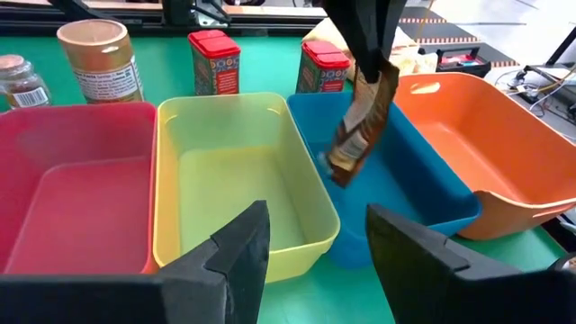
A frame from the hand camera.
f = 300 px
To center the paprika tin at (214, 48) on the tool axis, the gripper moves 0.101 m left and 0.062 m up.
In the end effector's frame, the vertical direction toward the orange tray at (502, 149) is down.
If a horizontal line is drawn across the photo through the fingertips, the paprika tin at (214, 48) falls above it.
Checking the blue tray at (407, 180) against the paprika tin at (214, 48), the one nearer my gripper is the blue tray.
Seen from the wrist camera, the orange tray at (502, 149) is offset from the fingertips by 0.248 m right.
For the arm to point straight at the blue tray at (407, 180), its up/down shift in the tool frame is 0.074 m down.
